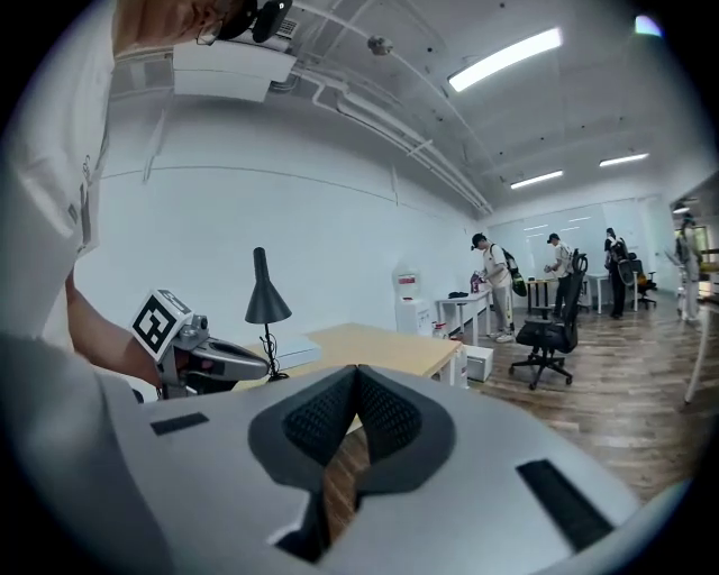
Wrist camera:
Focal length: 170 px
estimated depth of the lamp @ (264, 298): 0.47 m
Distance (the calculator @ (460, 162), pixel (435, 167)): calculator not visible
